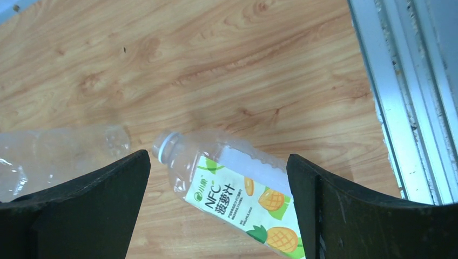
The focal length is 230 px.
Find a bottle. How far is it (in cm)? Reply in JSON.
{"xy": [228, 178], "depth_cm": 21.5}
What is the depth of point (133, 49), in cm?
32.4
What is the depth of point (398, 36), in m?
0.258
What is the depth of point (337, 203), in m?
0.078
